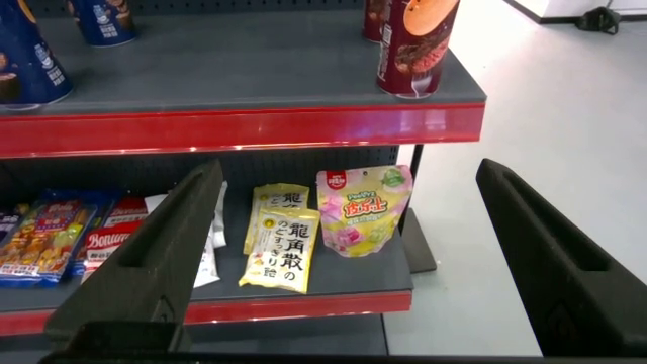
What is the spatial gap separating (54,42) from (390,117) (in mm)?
483

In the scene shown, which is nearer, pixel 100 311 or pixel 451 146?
pixel 100 311

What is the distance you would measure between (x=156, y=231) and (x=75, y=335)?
0.103ft

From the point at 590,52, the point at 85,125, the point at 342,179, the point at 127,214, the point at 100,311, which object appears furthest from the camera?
the point at 590,52

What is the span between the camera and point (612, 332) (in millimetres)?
67

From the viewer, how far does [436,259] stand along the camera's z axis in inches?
49.30

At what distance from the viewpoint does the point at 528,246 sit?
96mm

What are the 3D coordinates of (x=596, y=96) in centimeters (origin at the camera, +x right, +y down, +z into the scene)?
(168.3, -53.8, 205.5)

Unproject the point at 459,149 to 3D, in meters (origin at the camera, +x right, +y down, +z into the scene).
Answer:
(0.687, -0.174, 1.690)

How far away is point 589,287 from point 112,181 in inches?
36.02

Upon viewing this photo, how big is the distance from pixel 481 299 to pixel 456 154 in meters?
0.755

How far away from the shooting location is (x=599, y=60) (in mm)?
2360

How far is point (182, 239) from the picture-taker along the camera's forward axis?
92 mm

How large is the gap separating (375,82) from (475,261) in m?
1.111

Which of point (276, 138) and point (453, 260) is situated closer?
point (276, 138)

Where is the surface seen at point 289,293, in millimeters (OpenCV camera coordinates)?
(-65, 209, 630)

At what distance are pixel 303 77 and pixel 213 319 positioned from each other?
503mm

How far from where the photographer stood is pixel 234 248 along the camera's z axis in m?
0.702

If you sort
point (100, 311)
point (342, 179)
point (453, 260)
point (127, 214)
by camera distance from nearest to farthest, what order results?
point (100, 311) → point (342, 179) → point (127, 214) → point (453, 260)

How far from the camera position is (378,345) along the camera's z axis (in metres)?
0.968

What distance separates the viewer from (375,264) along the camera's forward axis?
2.247 ft

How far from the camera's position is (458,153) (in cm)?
166.5

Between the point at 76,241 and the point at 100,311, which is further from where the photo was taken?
the point at 76,241
